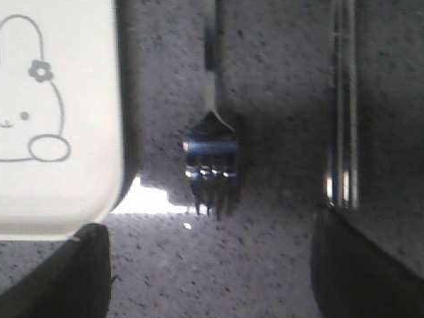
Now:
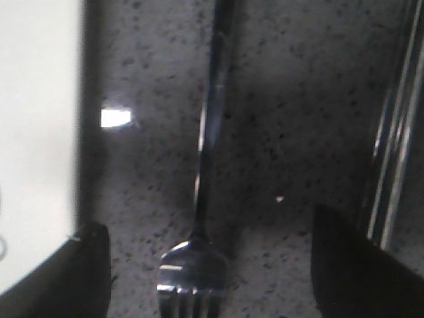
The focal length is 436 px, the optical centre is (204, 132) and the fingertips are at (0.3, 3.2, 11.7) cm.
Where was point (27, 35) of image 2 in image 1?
out of view
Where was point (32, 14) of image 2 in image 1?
out of view
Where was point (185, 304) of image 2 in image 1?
[210, 188]
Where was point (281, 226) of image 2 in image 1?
[274, 115]
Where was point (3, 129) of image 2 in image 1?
[63, 56]
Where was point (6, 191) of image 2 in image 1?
[68, 103]
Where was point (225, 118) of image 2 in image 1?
[220, 34]
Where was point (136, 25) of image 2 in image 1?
out of view
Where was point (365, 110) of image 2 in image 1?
[320, 17]
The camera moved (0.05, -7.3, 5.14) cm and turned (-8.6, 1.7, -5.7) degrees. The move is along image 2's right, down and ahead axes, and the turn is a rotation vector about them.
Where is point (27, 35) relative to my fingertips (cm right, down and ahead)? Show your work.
Same point in image 1: out of view, so can't triangulate
Estimated depth: about 14.6 cm
Right of the camera = (x - centre x) * depth / focal length = (27 - 204) * 14.6 / 436 = -5.9 cm
Down from the camera = (y - centre y) * depth / focal length = (35 - 132) * 14.6 / 436 = -3.2 cm
Offset = (right, down, depth) - fingertips = (-5.9, -3.2, 14.6) - (0.3, 3.2, 11.7) = (-6.2, -6.4, 2.9) cm
Would closing now pinch that exact spot? no
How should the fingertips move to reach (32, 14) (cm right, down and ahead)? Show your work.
Same point in image 1: out of view, so can't triangulate
Estimated depth: about 14.5 cm
Right of the camera = (x - centre x) * depth / focal length = (32 - 204) * 14.5 / 436 = -5.7 cm
Down from the camera = (y - centre y) * depth / focal length = (14 - 132) * 14.5 / 436 = -3.9 cm
Offset = (right, down, depth) - fingertips = (-5.7, -3.9, 14.5) - (0.3, 3.2, 11.7) = (-6.0, -7.1, 2.8) cm
Would closing now pinch that exact spot? no
